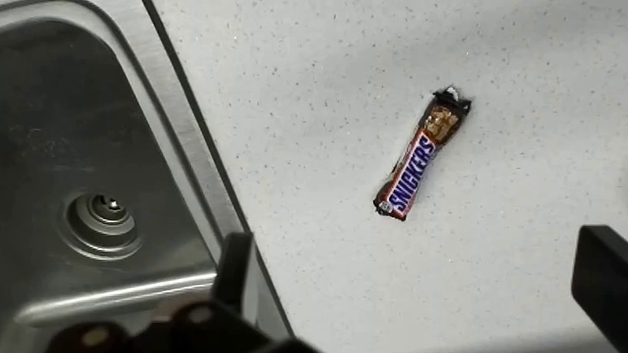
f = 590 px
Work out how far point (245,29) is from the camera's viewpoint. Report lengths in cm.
47.1

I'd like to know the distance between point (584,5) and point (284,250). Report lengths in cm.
34.4

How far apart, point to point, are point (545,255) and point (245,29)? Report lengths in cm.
37.3

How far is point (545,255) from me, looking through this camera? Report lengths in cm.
60.3

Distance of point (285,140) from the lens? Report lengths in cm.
52.8

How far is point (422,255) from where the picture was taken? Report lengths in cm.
60.4

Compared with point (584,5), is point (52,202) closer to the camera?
nope

